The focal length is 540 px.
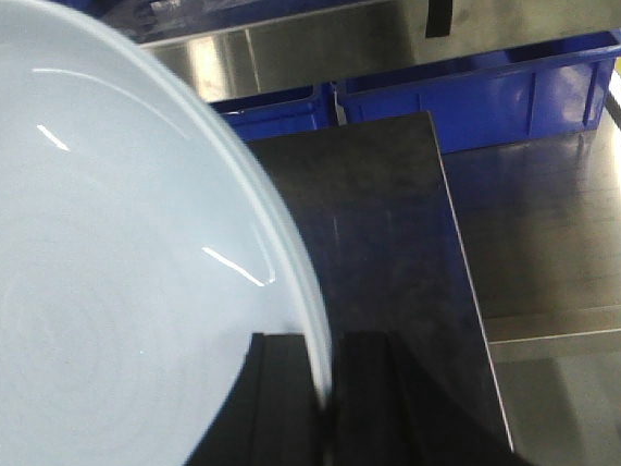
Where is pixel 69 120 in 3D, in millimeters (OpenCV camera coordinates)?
(-61, -29, 139)

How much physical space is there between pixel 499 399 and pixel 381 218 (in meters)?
0.154

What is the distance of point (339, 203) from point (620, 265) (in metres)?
0.619

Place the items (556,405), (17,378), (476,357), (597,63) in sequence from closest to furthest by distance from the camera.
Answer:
(17,378) → (476,357) → (597,63) → (556,405)

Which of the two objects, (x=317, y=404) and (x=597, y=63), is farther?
(x=597, y=63)

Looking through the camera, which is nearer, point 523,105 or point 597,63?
point 597,63

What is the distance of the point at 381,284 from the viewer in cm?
35.0

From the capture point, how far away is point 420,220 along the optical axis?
1.258ft

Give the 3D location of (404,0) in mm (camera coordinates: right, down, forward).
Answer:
(69, -171, 396)

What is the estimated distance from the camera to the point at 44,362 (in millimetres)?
158

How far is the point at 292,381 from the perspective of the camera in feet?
0.318

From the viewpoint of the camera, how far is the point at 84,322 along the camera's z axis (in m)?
0.153

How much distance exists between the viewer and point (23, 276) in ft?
0.510

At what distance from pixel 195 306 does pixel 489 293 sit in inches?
30.60

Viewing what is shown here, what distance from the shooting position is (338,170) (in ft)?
1.450

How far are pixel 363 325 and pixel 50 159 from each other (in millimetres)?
224

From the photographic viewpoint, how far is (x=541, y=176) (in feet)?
3.266

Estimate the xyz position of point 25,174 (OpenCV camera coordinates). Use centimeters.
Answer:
(-7.7, -1.6, 14.9)

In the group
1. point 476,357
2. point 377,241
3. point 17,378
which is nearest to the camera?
point 17,378

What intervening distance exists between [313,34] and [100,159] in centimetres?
31.3

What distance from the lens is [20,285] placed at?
0.513 feet

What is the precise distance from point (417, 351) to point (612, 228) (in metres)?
0.722

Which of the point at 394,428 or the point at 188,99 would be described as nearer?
the point at 394,428
